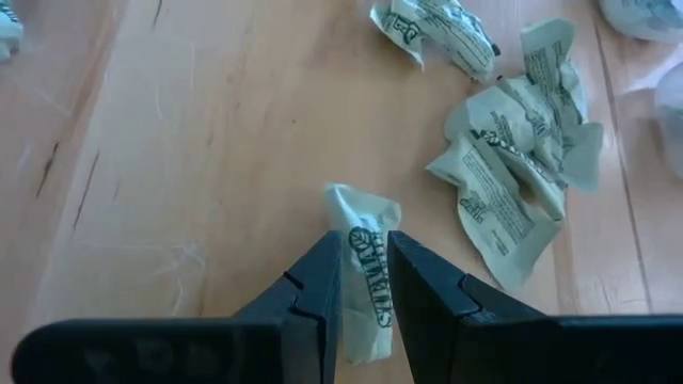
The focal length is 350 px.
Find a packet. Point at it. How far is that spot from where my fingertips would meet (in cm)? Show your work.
Where the fingertips would meet: pixel (372, 249), depth ~ 10.9 cm
Packet: pixel (364, 213), depth ~ 11.5 cm
Ahead = object depth - fingertip depth = 11.5 - 10.9 = 0.6 cm
Right of the fingertips ~ -0.2 cm
Down from the fingertips ~ -1.1 cm
Straight-line distance = sqrt(ahead**2 + right**2 + down**2) = sqrt(0.6**2 + (-0.2)**2 + (-1.1)**2) = 1.3 cm
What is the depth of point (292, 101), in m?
0.133
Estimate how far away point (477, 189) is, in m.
0.128
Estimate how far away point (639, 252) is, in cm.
14.9
